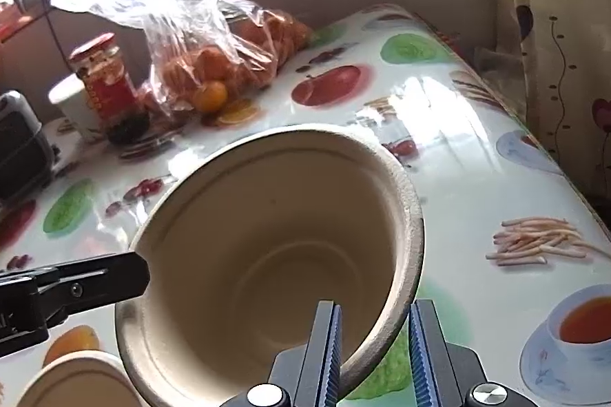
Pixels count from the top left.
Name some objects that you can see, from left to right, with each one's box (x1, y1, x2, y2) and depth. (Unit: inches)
- orange fruit: [43, 325, 100, 367]; 10.1 in
- white cup: [48, 74, 104, 143]; 17.6 in
- glass jar: [70, 32, 149, 145]; 16.1 in
- orange fruit: [160, 58, 196, 97]; 18.1 in
- orange fruit: [191, 81, 228, 114]; 18.1 in
- orange fruit: [194, 46, 233, 81]; 17.9 in

